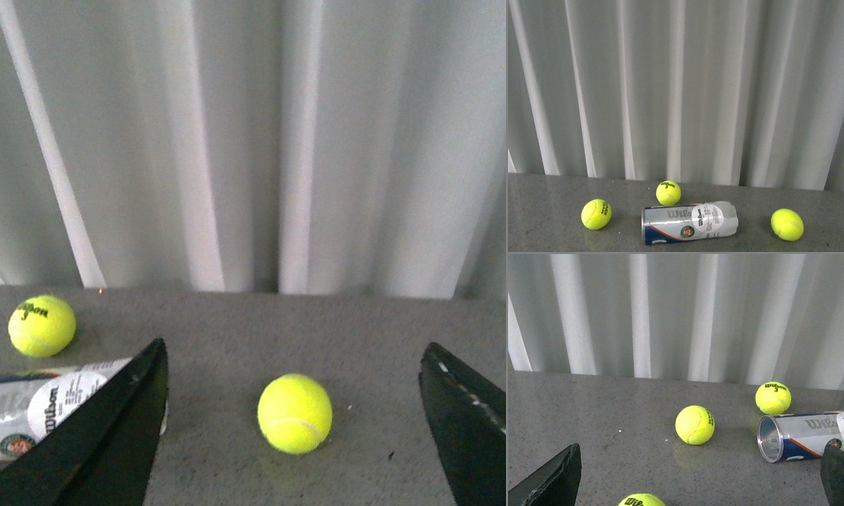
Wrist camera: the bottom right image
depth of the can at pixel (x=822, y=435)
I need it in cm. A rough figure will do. about 45 cm
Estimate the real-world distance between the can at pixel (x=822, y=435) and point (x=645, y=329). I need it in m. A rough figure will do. about 0.40 m
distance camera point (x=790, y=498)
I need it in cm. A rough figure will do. about 41 cm
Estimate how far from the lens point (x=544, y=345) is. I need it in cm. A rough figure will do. about 70 cm
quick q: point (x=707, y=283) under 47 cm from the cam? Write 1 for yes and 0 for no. 0
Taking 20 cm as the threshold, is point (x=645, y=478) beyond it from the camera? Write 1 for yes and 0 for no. 1
